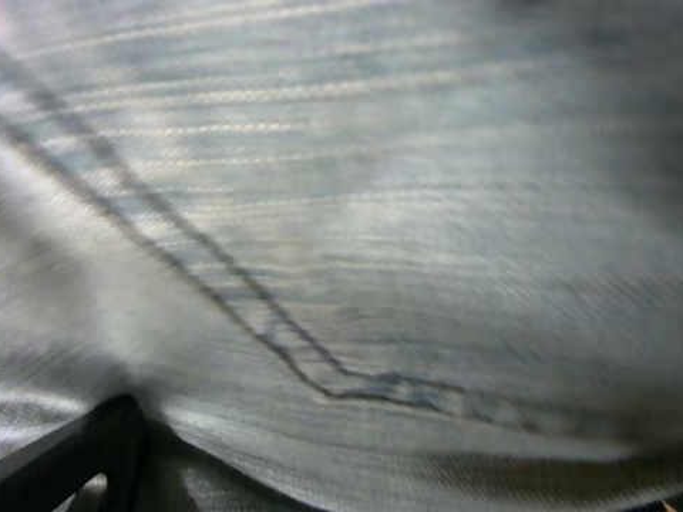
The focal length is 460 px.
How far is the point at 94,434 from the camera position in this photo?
8.1 centimetres

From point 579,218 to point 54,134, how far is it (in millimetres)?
90

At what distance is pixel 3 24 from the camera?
74 mm

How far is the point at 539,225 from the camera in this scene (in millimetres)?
76

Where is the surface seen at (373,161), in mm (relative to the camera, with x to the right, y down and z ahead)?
(6, -16, 80)

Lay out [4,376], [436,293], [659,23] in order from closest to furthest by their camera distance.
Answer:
[659,23] → [436,293] → [4,376]

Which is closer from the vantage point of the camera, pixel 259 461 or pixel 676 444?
pixel 676 444

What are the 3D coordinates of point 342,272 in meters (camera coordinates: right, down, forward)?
(0.000, 0.003, 0.089)

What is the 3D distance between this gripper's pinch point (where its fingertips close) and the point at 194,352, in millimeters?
39

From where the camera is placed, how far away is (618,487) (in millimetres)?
80

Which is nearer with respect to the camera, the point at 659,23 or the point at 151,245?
the point at 659,23

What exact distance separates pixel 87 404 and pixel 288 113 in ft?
0.27

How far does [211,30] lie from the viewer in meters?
0.07

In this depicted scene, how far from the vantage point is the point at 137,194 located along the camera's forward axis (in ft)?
0.29

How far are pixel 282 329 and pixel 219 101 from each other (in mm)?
44

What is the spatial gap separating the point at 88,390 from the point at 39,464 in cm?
3.8

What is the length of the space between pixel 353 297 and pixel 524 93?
0.05 meters

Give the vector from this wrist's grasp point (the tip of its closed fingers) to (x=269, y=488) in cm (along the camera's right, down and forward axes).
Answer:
(-2.0, 1.5, 0.2)

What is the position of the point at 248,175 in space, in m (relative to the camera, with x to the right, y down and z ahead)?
(-0.016, -0.014, 0.084)

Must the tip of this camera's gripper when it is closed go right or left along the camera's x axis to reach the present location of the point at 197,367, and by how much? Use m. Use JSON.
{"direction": "left", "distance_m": 0.035}

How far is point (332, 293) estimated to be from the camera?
3.57 inches

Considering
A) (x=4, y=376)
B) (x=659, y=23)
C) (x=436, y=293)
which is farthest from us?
(x=4, y=376)

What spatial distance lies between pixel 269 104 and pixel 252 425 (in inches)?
2.54

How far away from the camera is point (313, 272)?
0.296 ft

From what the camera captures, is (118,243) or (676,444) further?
(118,243)

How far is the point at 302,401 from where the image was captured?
0.10 metres
